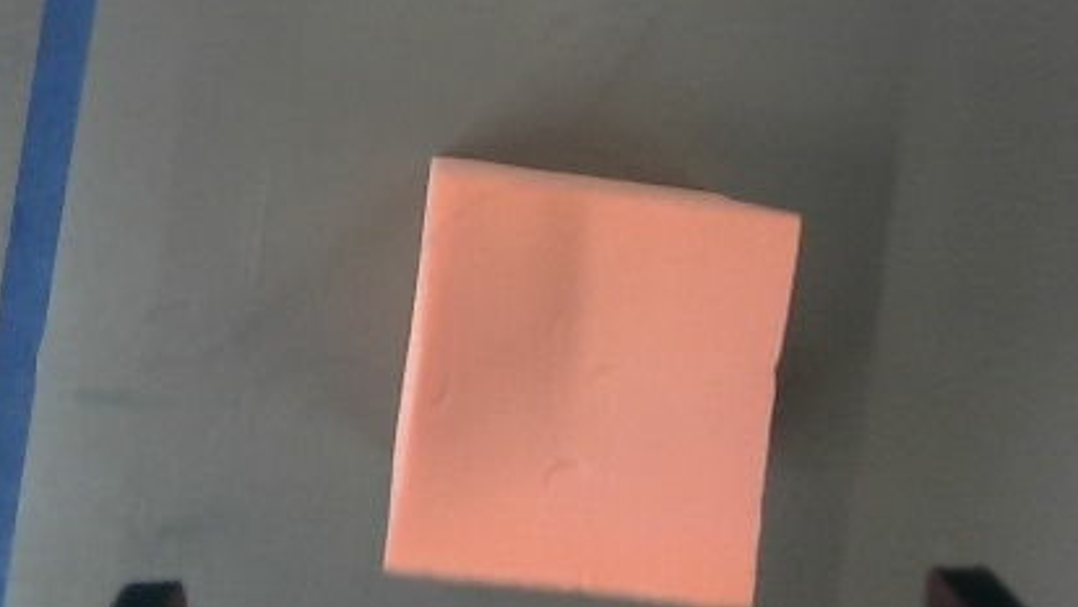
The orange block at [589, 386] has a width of 5.6 centimeters.
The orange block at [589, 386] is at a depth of 18.6 centimeters.
